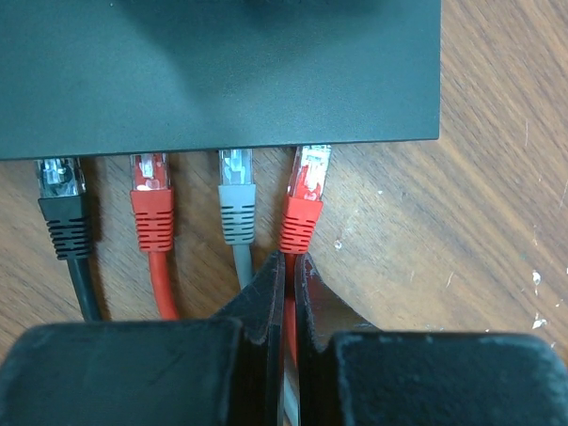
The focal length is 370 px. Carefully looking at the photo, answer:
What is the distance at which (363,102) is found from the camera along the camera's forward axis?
0.401 ft

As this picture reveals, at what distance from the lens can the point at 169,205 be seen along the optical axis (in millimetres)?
132

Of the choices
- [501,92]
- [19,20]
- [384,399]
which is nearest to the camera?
[384,399]

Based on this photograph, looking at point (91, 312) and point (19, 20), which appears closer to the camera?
point (19, 20)

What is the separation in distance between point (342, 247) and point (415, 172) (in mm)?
45

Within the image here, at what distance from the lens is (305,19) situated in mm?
115

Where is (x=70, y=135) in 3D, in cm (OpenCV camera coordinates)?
(-6.4, -2.3, 11.1)

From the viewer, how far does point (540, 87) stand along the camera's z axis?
16.3cm

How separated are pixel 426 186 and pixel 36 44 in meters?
0.148

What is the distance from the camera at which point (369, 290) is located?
0.162 meters

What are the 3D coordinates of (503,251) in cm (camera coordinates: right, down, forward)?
(10.4, 1.8, 17.2)

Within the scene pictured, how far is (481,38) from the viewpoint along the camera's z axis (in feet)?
0.506

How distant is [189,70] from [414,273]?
12.4cm

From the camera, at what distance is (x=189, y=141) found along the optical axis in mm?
117

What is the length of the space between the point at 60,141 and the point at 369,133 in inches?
3.80

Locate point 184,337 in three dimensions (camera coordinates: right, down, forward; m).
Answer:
(-0.009, 0.011, 0.034)

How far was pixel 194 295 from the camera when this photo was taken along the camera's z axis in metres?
0.148

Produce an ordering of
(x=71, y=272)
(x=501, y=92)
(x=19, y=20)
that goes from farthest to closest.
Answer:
(x=501, y=92) > (x=71, y=272) > (x=19, y=20)

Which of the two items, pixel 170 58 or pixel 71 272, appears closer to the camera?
pixel 170 58

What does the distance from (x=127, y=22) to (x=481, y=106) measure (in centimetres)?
14.2

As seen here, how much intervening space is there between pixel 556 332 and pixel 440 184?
0.348 feet

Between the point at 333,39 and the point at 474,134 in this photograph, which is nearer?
the point at 333,39

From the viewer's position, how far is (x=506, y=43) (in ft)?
0.514
